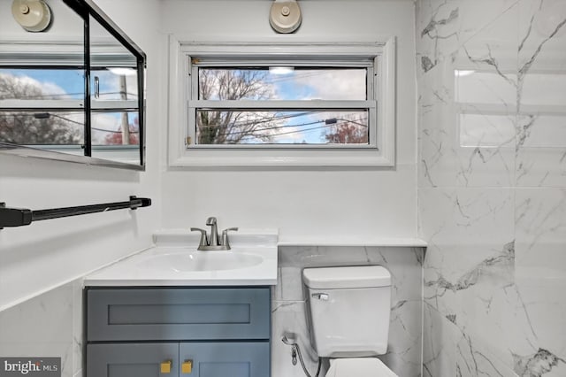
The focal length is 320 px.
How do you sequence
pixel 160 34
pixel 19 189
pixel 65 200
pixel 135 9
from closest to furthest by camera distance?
pixel 19 189 → pixel 65 200 → pixel 135 9 → pixel 160 34

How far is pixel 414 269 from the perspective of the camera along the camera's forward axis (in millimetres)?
1729

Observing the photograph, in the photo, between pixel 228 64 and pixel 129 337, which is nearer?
pixel 129 337

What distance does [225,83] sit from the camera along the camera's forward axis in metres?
1.84

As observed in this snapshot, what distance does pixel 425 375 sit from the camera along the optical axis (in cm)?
167

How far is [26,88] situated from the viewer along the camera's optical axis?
2.67ft

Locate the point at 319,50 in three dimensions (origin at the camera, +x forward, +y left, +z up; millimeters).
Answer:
(1766, -200, 750)

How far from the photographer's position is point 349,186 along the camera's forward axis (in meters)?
1.77

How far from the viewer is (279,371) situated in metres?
1.69

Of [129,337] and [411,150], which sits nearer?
[129,337]

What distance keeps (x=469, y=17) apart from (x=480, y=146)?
0.54m

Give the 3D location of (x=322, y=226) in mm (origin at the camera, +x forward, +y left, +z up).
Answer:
(1778, -216, -206)

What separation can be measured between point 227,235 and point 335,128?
84 cm

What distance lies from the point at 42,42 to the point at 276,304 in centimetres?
144

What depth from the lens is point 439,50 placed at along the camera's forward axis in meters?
1.54

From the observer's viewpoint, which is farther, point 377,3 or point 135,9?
point 377,3

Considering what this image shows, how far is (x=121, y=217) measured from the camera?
1379 mm

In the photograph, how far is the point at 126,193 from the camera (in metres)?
1.40

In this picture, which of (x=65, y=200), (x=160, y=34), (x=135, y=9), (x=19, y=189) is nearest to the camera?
(x=19, y=189)

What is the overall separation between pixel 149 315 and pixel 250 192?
2.70 ft

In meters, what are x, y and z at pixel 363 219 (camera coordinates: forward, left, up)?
(1.78, -0.44, -0.17)

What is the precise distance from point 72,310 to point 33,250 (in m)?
0.26

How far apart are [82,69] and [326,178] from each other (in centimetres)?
119
